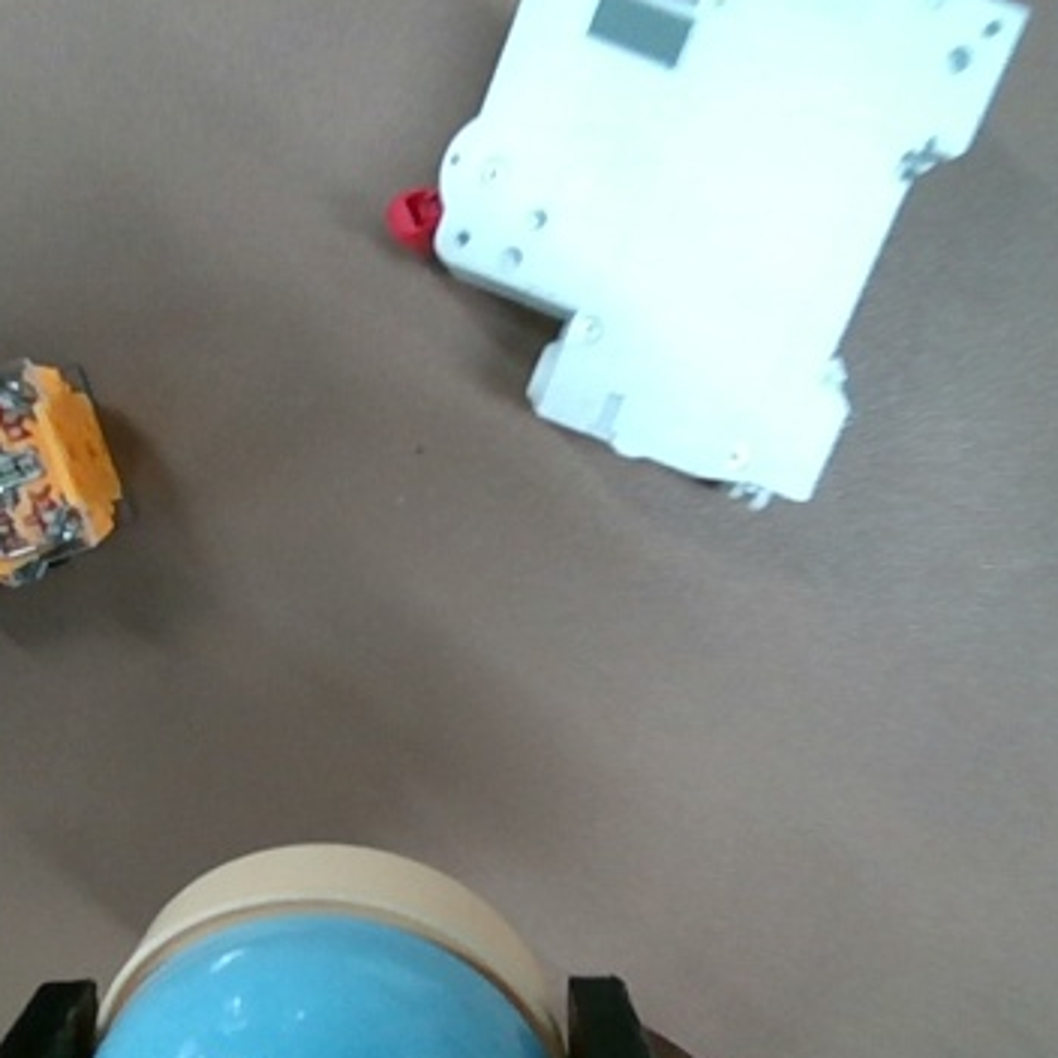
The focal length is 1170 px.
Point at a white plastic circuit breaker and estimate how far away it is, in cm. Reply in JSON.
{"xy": [683, 169], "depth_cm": 16.5}
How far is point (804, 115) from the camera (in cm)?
16.2
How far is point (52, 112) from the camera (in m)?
0.20
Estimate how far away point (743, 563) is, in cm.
20.9
